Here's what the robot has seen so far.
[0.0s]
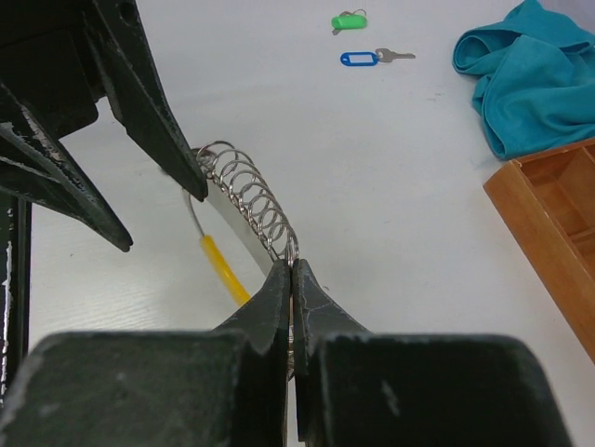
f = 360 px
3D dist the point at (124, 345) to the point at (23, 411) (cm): 0.9
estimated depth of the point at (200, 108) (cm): 40.1
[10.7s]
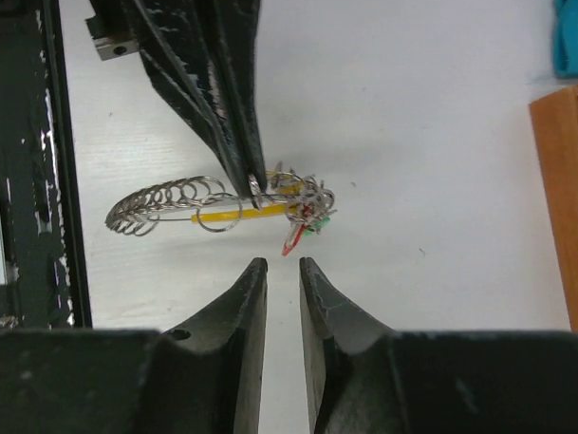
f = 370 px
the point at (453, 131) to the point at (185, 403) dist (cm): 38.8
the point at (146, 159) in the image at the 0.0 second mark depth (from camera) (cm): 36.7
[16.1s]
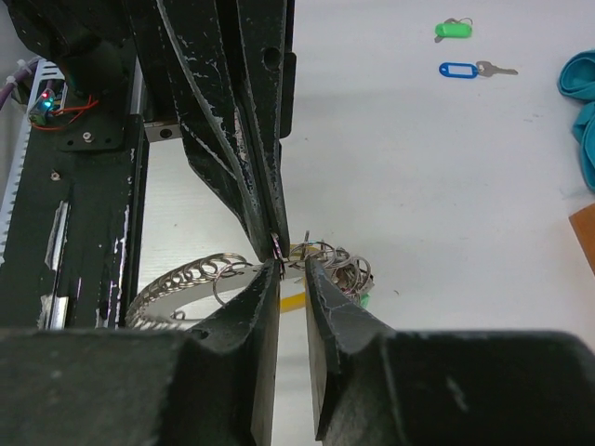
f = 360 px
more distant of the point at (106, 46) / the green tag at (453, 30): green tag at (453, 30)
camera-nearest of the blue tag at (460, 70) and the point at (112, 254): point at (112, 254)
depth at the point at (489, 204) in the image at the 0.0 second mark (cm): 38.1
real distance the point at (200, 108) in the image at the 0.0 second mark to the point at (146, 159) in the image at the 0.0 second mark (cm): 8.4
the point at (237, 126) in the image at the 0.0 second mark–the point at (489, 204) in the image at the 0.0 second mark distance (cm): 28.1
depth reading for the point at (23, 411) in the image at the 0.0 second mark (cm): 2.9
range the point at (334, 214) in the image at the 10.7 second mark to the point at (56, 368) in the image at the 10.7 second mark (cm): 32.3
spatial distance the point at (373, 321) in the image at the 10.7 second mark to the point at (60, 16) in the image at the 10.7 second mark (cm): 38.0
